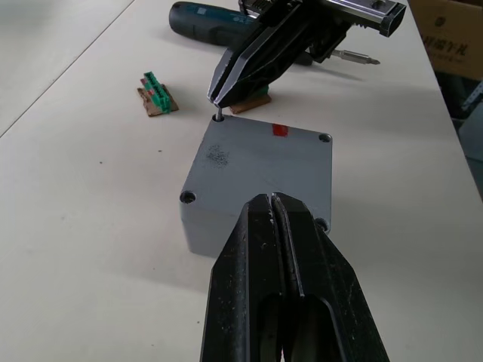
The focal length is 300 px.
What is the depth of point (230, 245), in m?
0.071
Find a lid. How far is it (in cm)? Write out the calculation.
Pixel: (264, 163)
Edge pixels: (195, 159), (331, 183)
Span in the image = √((331 − 195)² + (183 − 159)²) = 138 px
Real span ≈ 7.7 cm
Distance from the camera = focal length × real span / span in the image = 300 × 7.7 / 138 = 16.7 cm
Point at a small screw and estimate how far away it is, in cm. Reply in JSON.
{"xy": [218, 115], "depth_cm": 18.4}
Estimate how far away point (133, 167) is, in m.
0.232
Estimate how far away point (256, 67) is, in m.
0.168
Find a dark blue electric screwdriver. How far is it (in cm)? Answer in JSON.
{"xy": [208, 15], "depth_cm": 32.5}
